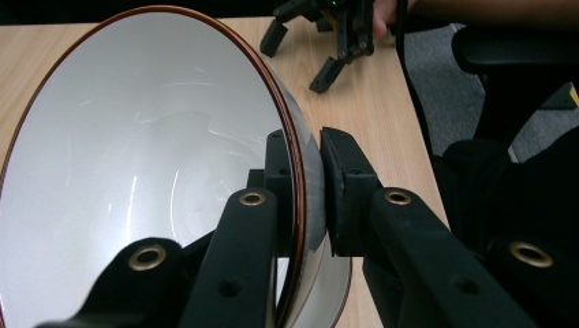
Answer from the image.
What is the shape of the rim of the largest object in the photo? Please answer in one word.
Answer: Round
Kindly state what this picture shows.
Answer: The picture shows a black gripper grasping the side of a white bowl with a brown rim at a wooden table.
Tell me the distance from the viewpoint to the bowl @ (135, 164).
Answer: In this image, the depth of the bowl @ (135, 164) is roughly 162 mm.
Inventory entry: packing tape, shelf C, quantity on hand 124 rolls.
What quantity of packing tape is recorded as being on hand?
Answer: The recorded quantity on hand is 124 rolls.
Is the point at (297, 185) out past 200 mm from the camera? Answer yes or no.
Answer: No.
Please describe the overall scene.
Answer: A black gripper holds a tilted white bowl with a brown rim above a light wooden table, and part of another white dish is visible beneath it. Another black mechanical gripper and part of a person's arm appear near the top of the view. A dark chair and a grey floor can be seen on the right.
